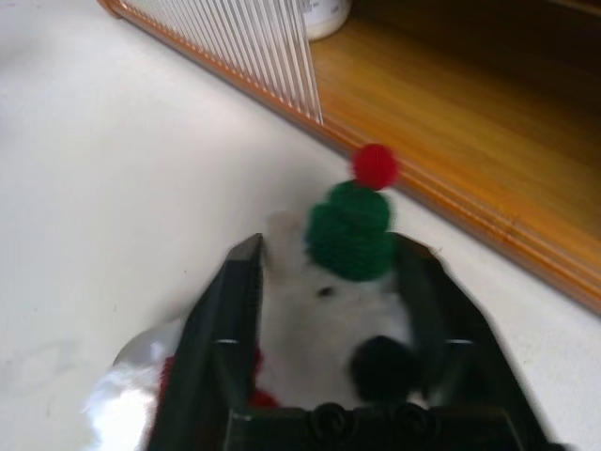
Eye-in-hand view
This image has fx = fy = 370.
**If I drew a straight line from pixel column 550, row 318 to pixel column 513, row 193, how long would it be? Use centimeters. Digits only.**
5.6

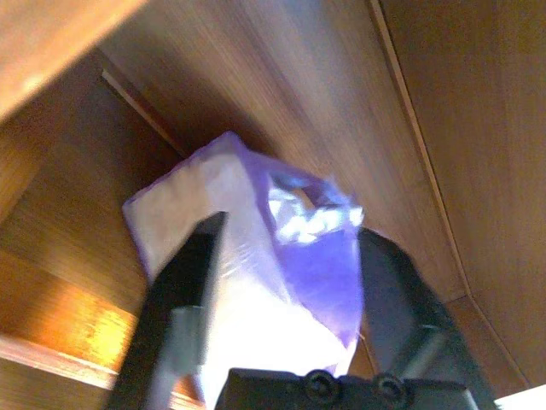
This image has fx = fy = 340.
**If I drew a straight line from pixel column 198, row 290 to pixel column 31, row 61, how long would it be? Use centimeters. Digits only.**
6.1

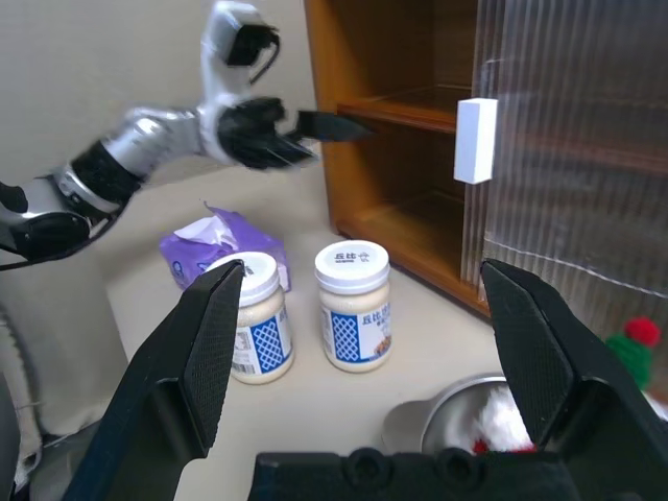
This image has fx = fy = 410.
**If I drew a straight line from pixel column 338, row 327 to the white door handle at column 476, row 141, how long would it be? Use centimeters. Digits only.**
16.2

